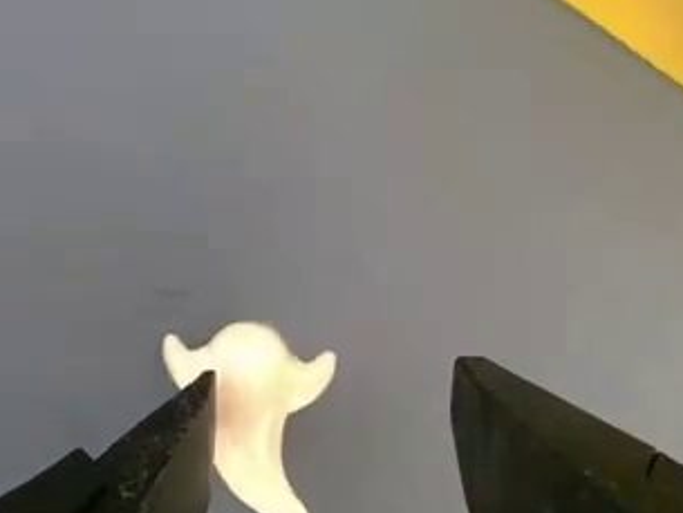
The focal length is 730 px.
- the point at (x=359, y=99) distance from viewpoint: 5.4in
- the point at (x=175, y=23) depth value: 4.8in
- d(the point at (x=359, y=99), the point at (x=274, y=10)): 0.9in
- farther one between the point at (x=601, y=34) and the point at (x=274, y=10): the point at (x=601, y=34)
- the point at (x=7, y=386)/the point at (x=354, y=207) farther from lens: the point at (x=354, y=207)
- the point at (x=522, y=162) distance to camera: 6.0in
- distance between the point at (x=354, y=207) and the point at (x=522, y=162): 1.6in
